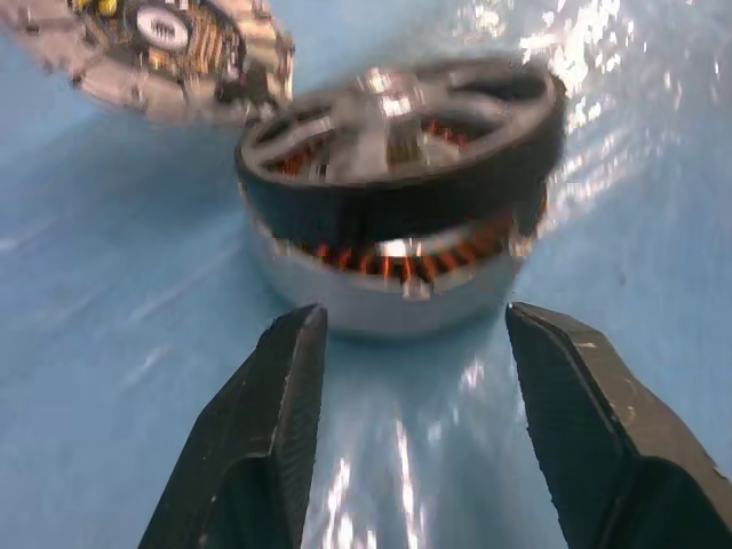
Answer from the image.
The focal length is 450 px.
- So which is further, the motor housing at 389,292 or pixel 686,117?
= pixel 686,117
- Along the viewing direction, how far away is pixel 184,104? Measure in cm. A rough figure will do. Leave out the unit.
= 14
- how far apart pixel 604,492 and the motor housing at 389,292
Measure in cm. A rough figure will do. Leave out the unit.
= 6
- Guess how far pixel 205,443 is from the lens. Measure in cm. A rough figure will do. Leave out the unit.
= 6
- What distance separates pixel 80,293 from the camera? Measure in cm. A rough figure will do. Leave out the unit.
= 14
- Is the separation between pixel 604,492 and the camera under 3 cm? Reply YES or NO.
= NO
